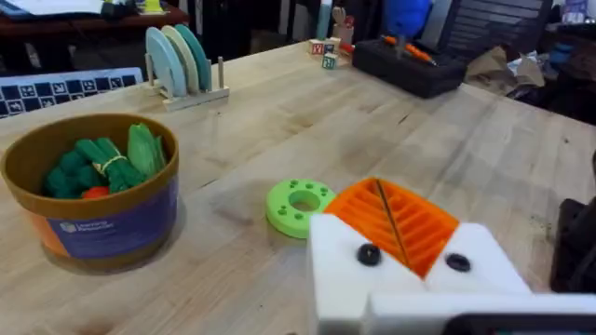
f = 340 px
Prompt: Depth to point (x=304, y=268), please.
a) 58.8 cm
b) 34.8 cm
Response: b

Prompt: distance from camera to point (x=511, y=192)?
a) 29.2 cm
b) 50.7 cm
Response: b

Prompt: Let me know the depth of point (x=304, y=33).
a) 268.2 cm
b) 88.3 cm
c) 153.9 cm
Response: a

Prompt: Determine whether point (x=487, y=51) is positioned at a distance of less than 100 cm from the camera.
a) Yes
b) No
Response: b

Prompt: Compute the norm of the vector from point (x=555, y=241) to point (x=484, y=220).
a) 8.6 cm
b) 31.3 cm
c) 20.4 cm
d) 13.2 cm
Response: a

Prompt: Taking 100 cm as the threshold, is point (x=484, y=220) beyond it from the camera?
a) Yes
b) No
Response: b

